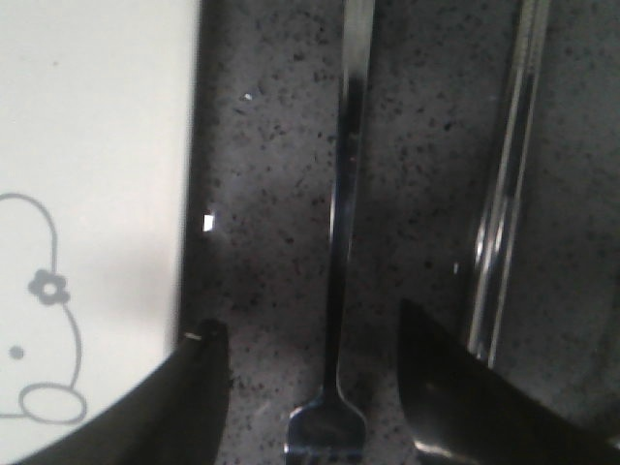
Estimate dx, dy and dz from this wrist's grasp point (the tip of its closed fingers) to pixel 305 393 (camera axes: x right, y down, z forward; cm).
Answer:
(-0.3, 2.4, 3.9)

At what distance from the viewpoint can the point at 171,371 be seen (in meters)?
0.088

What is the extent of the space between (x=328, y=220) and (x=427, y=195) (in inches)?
1.22

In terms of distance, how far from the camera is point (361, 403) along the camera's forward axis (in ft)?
0.513

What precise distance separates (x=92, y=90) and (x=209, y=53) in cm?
3.5

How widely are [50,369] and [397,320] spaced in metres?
0.109

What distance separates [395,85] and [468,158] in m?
0.031

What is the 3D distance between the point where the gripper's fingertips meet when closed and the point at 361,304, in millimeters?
37

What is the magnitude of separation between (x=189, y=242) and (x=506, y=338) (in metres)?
0.104

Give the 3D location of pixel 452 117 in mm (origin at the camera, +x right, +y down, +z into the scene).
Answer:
(43, -31, 141)

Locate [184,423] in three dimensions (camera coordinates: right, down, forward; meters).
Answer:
(-0.021, 0.035, 0.082)

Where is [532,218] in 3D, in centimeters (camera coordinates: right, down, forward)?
(6.9, -0.1, 14.7)

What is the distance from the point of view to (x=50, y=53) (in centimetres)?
13.4

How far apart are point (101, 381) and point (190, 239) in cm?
5.3

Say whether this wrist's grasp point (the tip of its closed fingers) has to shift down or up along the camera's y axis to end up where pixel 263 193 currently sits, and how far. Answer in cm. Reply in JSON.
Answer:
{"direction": "up", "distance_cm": 4.0}

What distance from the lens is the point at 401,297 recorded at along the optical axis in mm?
150

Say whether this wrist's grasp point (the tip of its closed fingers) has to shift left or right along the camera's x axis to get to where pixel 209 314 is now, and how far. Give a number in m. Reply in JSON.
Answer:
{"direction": "left", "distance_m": 0.033}

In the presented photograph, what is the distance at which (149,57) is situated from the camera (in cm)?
13.5

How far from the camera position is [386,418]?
0.157 meters

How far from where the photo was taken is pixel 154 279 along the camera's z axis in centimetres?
14.4

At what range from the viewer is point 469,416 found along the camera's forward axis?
0.242ft

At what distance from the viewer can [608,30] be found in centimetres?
13.8
